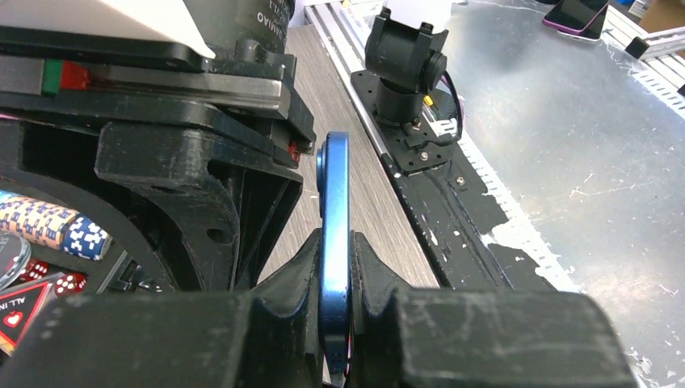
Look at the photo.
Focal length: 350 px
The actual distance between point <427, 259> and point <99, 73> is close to 14 inches.
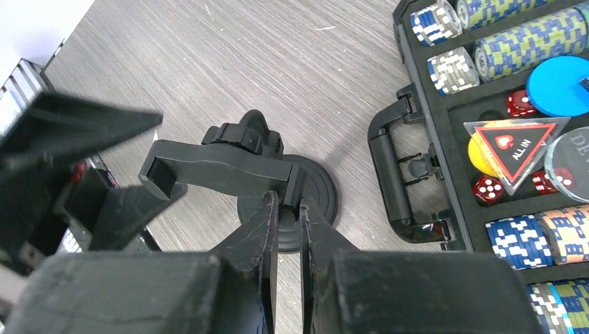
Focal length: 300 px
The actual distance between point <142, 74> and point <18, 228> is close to 14 inches.
